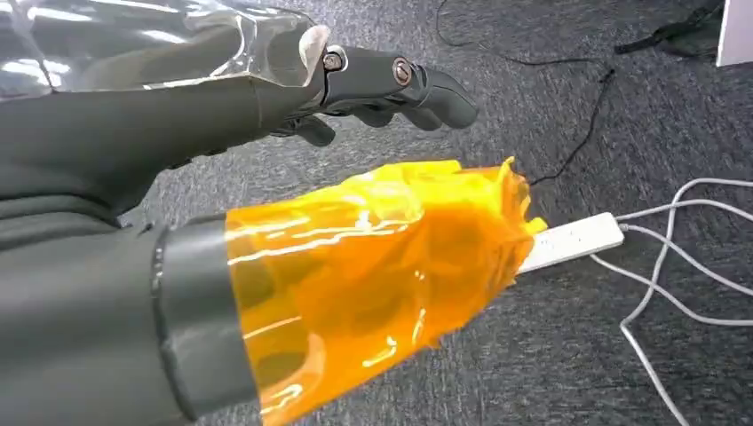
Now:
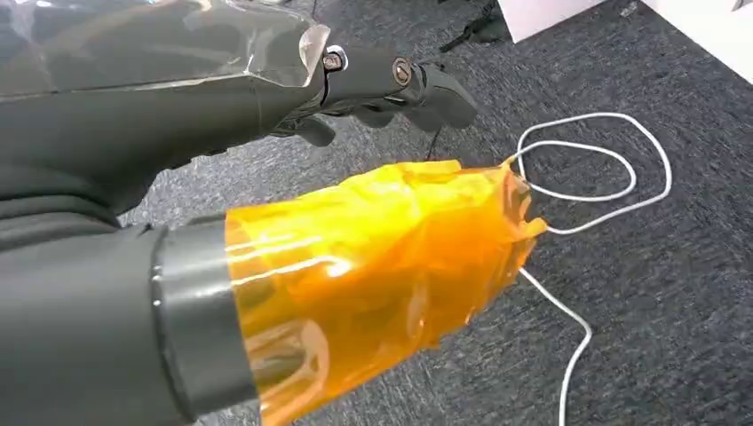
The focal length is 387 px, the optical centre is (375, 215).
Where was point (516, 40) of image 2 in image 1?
[721, 63]
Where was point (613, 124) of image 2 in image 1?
out of view
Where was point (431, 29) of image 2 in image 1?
[612, 21]
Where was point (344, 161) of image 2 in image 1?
[462, 142]
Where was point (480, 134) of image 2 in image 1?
[632, 165]
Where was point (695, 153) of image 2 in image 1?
out of view
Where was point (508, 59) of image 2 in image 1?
[700, 85]
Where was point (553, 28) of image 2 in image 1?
out of view
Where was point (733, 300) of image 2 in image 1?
out of view
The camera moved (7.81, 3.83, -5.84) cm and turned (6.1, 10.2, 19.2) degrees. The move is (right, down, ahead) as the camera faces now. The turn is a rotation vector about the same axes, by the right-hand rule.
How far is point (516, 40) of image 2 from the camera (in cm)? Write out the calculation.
Same point in image 1: (721, 63)
Lens distortion: small
Corrected for the turn = (721, 63) rotated by (-6.1, -10.2, -19.2) degrees = (553, 45)
Disparity in x = 553 - 516 = 37 px
Pixels from centre = 553 - 375 = 178 px
Depth = (focal length * move right - pixels from centre * move ahead) / disparity = (387 * 7.81 - 178 * (-5.84)) / 37 = (3022.47 - (-1039.52)) / 37 = 4061.99 / 37 = 109.8 cm
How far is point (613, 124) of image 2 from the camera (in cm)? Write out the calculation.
Same point in image 1: out of view, so can't triangulate
Estimated depth ≈ 86.8 cm
